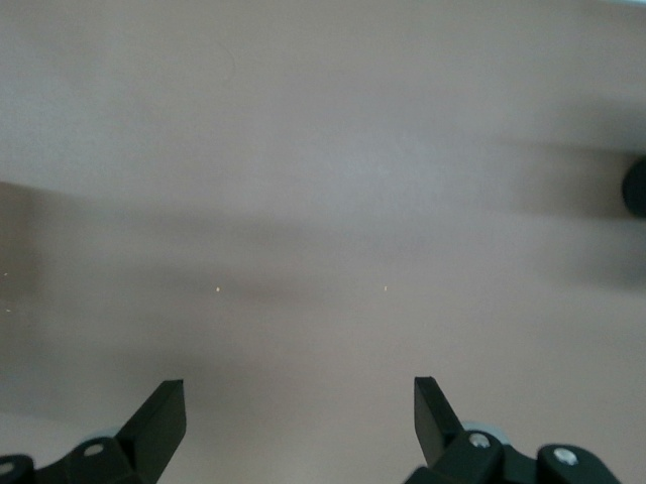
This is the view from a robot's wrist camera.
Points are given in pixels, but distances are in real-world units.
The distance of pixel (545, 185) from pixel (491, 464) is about 55.4 cm.
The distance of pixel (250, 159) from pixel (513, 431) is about 57.6 cm.
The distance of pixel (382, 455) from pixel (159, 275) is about 43.9 cm.
